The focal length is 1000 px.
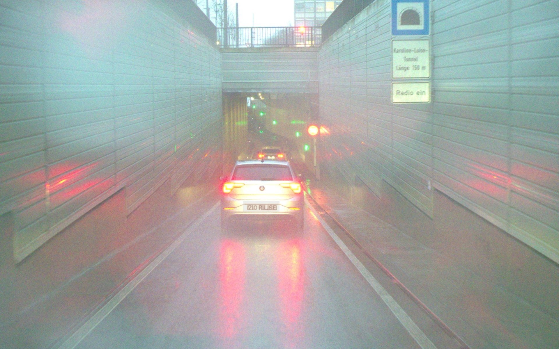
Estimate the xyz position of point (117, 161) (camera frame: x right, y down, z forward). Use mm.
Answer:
(-2371, -145, 14803)

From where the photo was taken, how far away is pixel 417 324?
29.3 ft

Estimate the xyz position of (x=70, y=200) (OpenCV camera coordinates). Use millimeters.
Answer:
(-2348, 332, 11283)

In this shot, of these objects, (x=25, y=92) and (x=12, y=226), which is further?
(x=25, y=92)

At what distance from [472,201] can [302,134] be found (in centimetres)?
326

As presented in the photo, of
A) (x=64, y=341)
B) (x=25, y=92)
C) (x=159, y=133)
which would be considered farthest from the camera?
(x=159, y=133)

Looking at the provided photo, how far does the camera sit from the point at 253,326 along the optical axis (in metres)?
19.0

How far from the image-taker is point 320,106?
15.2 meters

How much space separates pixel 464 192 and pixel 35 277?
7.47m

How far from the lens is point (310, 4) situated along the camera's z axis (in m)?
14.9

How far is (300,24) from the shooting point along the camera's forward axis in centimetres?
1506

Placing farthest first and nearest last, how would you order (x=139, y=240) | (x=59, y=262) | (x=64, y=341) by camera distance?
(x=139, y=240) > (x=59, y=262) > (x=64, y=341)

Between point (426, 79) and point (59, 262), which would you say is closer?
point (59, 262)

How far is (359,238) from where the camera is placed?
15.1m

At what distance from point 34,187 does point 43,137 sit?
65cm

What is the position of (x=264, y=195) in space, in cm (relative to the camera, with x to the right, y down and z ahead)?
(-25, 46, 1925)

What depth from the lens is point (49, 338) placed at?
26.7 feet

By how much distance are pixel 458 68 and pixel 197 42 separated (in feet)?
51.8

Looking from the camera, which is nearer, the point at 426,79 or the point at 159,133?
the point at 426,79

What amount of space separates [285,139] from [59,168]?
5.01m

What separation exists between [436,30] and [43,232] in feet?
24.4

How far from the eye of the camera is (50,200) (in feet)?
33.6

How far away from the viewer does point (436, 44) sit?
14947 millimetres
